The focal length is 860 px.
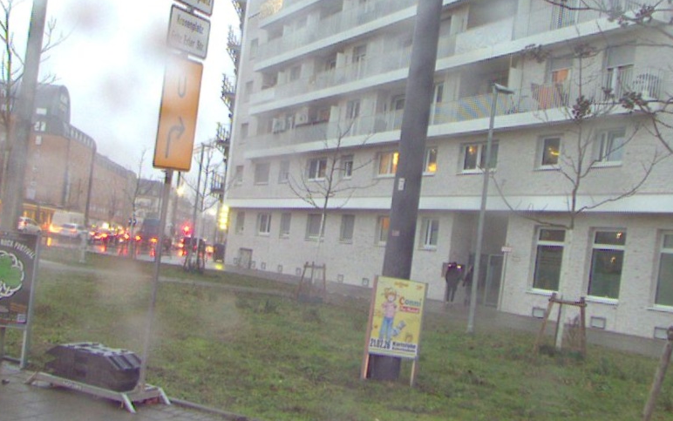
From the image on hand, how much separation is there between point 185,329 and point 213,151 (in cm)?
671

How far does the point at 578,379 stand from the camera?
1261cm

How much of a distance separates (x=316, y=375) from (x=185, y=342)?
2.14 metres

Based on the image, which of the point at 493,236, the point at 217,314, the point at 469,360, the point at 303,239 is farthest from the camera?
the point at 303,239

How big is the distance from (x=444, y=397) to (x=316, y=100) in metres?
39.2

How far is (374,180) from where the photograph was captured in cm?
4249

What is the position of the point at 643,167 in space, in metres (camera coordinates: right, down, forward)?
(9.62, -1.24, 28.34)

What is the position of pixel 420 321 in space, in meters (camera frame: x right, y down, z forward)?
(0.98, 1.27, 10.28)

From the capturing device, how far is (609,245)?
98.6 ft

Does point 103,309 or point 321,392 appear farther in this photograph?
point 103,309

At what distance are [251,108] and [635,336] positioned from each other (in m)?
33.2

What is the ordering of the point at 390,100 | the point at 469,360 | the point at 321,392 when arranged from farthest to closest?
the point at 390,100 → the point at 469,360 → the point at 321,392

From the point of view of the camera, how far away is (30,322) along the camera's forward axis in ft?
26.2

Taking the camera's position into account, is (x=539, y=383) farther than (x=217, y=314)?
No

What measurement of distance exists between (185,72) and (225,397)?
299 centimetres

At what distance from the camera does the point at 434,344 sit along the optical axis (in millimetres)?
15307

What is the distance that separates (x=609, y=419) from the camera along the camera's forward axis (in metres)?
9.63

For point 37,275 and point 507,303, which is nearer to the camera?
point 37,275

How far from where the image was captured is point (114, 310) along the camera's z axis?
561 inches

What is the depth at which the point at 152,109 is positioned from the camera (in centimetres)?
696

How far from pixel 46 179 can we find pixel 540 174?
27423mm

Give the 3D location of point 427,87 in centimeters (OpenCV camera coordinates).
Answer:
(104, -138, 1035)

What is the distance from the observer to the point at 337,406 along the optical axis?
8.29 m
